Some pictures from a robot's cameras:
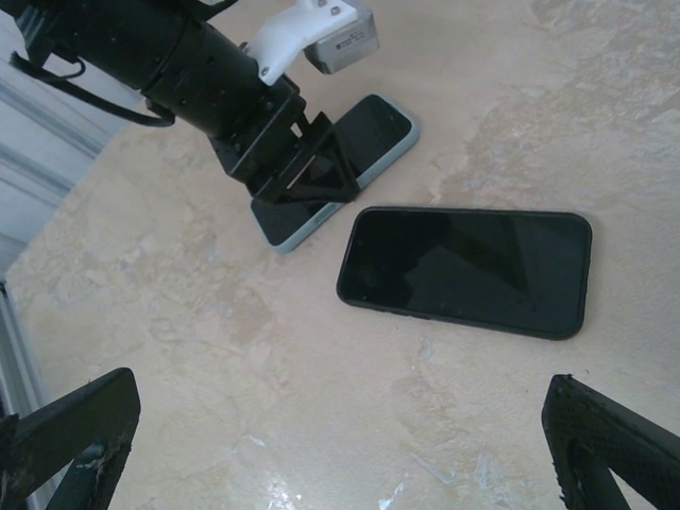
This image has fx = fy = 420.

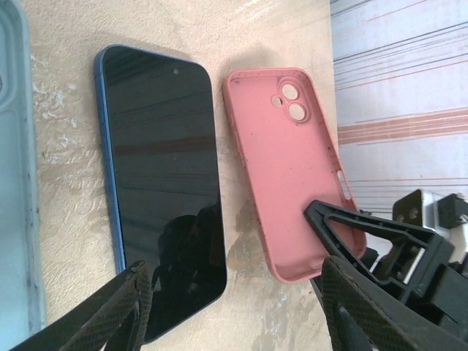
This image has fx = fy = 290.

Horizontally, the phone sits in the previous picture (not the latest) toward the right.
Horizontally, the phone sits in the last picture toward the left.
